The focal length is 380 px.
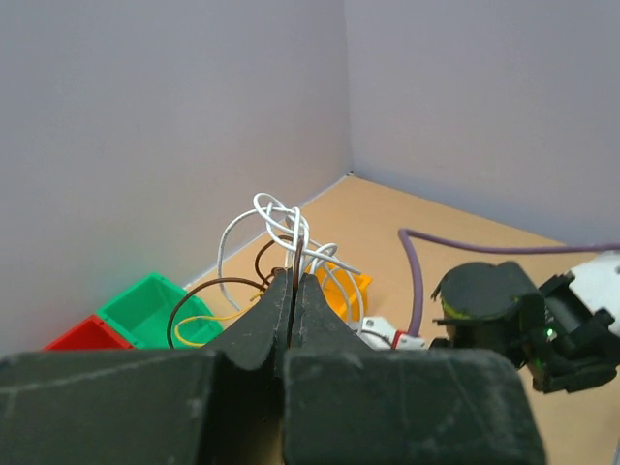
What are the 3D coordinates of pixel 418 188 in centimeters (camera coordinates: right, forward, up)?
(26.5, 95.6, 12.5)

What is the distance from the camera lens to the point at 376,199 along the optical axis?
0.954 m

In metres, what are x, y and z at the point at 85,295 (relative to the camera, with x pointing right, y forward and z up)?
(-0.381, 0.631, -0.097)

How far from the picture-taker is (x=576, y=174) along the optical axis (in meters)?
0.703

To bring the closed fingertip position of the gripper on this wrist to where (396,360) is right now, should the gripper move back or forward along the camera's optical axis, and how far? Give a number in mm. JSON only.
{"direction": "back", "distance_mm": 116}

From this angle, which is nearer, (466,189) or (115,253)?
(115,253)

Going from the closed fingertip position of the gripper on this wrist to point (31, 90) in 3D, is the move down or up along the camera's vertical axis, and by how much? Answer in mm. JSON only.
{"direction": "up", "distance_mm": 204}

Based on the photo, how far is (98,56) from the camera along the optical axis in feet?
1.703

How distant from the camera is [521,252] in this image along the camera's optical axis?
745 millimetres

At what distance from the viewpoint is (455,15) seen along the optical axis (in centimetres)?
69.9

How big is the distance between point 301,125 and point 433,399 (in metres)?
0.876

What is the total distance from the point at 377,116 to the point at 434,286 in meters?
0.454

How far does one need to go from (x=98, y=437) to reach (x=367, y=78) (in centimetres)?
95.7

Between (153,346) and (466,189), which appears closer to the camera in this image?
(153,346)

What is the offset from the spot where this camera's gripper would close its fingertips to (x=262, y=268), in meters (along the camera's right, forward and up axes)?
(-0.100, 0.642, -0.048)

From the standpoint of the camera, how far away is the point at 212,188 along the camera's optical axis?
0.746m

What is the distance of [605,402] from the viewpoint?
50.2cm

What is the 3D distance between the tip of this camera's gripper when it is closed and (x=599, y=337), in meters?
0.272

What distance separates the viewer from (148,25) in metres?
0.551

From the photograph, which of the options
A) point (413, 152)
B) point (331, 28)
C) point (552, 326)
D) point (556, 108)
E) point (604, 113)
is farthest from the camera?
point (413, 152)

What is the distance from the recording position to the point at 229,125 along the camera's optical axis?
72.0 centimetres

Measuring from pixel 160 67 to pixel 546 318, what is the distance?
61.1cm

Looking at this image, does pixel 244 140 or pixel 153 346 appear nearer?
pixel 153 346

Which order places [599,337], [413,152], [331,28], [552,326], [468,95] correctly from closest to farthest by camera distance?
[599,337] < [552,326] < [468,95] < [331,28] < [413,152]

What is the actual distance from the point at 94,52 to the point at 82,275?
340 millimetres

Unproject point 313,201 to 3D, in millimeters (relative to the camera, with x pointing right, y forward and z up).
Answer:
(1, 978, 95)

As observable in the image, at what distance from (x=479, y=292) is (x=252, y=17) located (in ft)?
2.052
